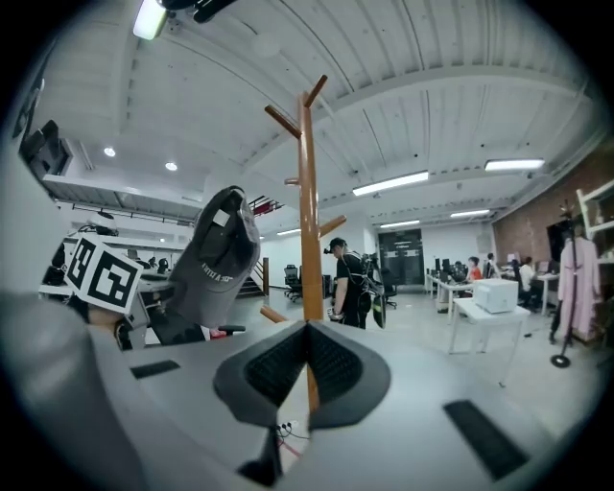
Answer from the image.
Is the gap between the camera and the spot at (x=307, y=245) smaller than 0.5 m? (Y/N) Y
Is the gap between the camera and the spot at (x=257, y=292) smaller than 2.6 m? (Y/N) N
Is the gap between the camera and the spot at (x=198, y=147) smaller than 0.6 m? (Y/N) N
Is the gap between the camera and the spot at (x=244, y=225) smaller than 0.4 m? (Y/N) Y
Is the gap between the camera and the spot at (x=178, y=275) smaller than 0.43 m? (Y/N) Y
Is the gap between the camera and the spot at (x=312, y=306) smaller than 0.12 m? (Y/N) N
